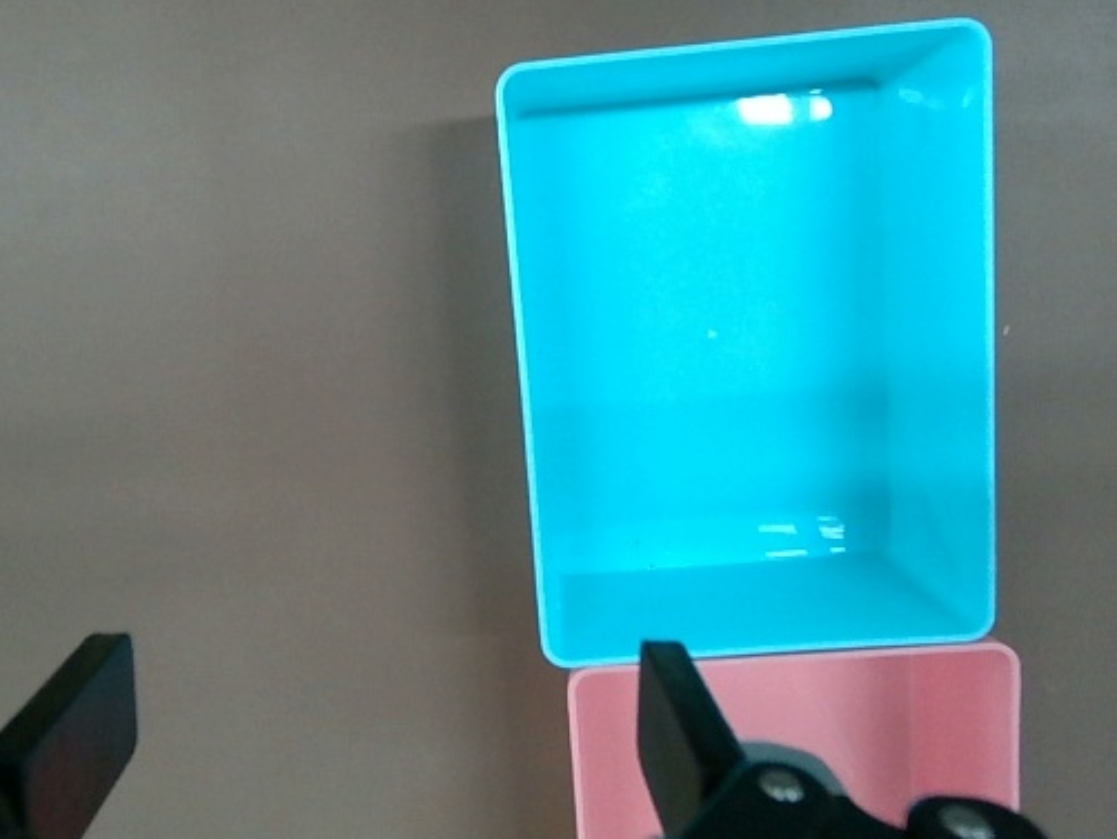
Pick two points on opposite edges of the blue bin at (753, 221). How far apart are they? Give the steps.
True size ≈ 25.6 cm
Edge pixels: (522, 365), (990, 327)
Size in the image = √((990 − 522)² + (365 − 327)²) = 470 px
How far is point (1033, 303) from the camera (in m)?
0.530
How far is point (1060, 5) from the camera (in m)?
0.507
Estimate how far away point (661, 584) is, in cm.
54.1
